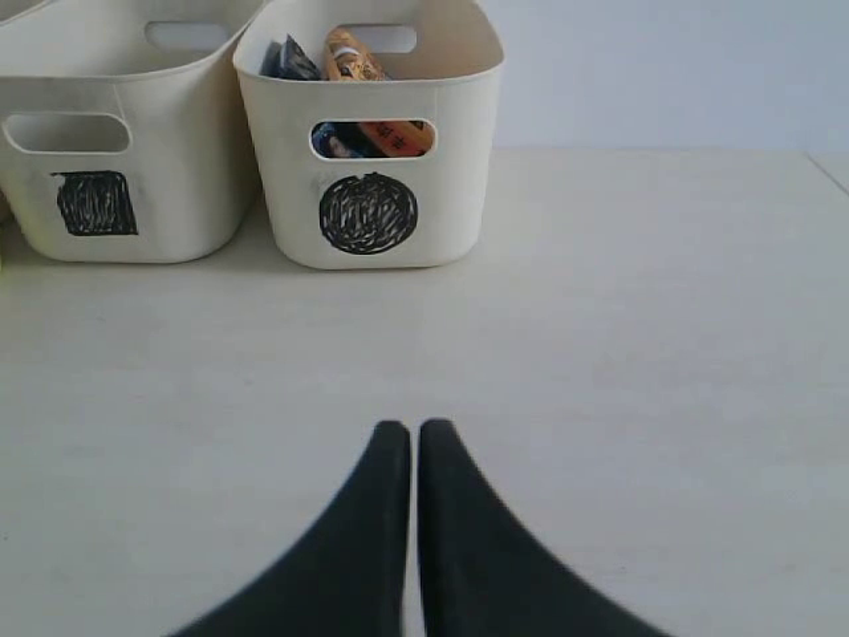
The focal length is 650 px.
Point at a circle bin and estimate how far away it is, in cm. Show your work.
Location: (438, 186)
Endpoints: (252, 135), (492, 135)
Apparent size = 492 - 252 = 240 px
Physical size ≈ 15.9 cm
Distance = focal length · physical size / apparent size = 650 · 15.9 / 240 = 43.1 cm
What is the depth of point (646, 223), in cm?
54.6
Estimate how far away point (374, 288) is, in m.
0.470
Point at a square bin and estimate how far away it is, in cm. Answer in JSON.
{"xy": [171, 201], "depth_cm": 45.7}
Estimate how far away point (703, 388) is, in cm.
38.6
